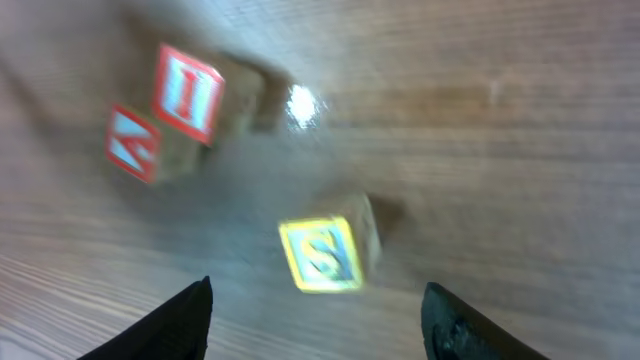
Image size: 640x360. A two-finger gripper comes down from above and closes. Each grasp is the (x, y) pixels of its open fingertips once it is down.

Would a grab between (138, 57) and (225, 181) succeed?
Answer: Yes

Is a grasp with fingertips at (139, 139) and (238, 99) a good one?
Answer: No

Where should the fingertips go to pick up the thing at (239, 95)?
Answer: [[147, 76], [229, 159]]

